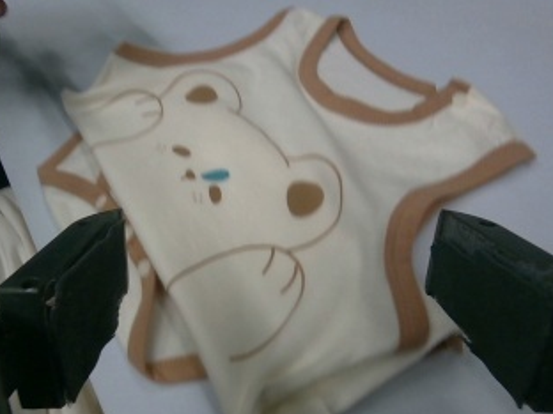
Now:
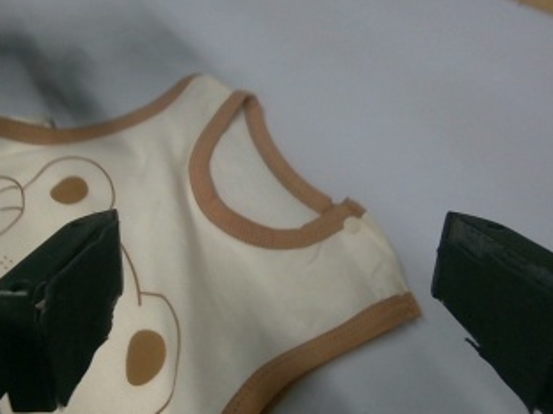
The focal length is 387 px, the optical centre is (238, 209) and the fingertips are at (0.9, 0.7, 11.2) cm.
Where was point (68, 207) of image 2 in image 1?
[203, 107]
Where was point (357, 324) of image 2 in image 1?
[480, 164]
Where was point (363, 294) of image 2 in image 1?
[481, 145]
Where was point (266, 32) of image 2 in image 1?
out of view
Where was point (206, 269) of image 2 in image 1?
[338, 142]
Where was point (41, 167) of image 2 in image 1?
[172, 80]
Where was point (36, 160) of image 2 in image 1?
[166, 75]
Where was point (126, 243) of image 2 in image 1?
[264, 128]
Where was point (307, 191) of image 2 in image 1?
[410, 83]
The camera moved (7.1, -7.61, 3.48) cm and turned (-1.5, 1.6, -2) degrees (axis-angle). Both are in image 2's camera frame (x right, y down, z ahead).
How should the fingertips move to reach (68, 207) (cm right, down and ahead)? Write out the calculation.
Match in image 1: (203, 107)
Lens distortion: small
With the camera's turn undone = (203, 107) rotated by (1.5, -1.6, 2) degrees = (196, 94)
Shift in x = 196 - 68 = 128 px
Pixels from centre = 196 - 238 = -42 px
Depth = (focal length * move right - pixels from centre * move ahead) / shift = (387 * 7.1 - (-42) * 3.48) / 128 = (2747.7 - (-146.16)) / 128 = 2893.86 / 128 = 22.6 cm
Right of the camera = (x - centre x) * depth / focal length = (68 - 238) * 22.6 / 387 = -9.9 cm
Down from the camera = (y - centre y) * depth / focal length = (207 - 209) * 22.6 / 387 = -0.1 cm
From the fingertips = (right, down, depth) - fingertips = (-9.9, -0.1, 22.6) - (0.9, 0.7, 11.2) = (-10.8, -0.8, 11.4) cm
Between the fingers? no
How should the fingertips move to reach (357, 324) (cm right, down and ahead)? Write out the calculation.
Match in image 1: (480, 164)
Lens distortion: small
With the camera's turn undone = (480, 164) rotated by (1.5, -1.6, 2) degrees = (468, 163)
Shift in y = 163 - 324 = -161 px
Pixels from centre = 163 - 209 = -46 px
Depth = (focal length * move down - pixels from centre * move ahead) / shift = (387 * (-7.61) - (-46) * 3.48) / (-161) = (-2945.07 - (-160.08)) / (-161) = -2784.99 / (-161) = 17.3 cm
Right of the camera = (x - centre x) * depth / focal length = (357 - 238) * 17.3 / 387 = 5.3 cm
Down from the camera = (y - centre y) * depth / focal length = (324 - 209) * 17.3 / 387 = 5.1 cm
From the fingertips = (right, down, depth) - fingertips = (5.3, 5.1, 17.3) - (0.9, 0.7, 11.2) = (4.4, 4.4, 6.1) cm
Between the fingers? no
